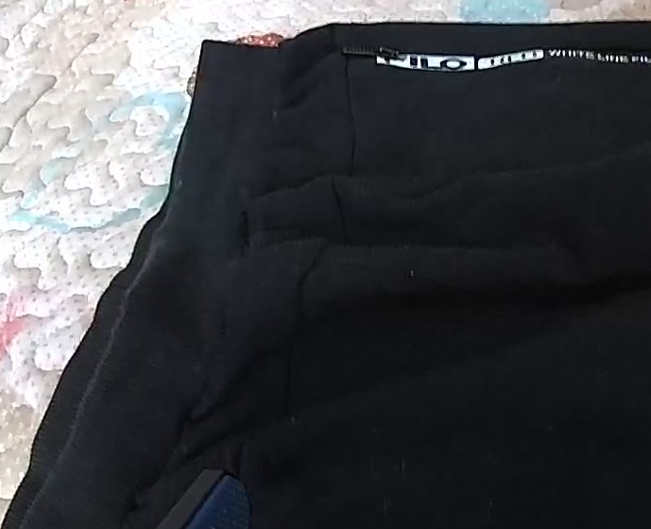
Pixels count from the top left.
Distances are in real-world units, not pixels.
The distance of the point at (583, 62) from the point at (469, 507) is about 8.0 in.
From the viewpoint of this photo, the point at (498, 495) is 4.7 in away.
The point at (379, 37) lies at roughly 10.3 in from the camera.
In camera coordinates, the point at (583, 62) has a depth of 9.1 in.
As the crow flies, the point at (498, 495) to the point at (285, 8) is 11.9 in.
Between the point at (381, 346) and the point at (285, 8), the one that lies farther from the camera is the point at (285, 8).
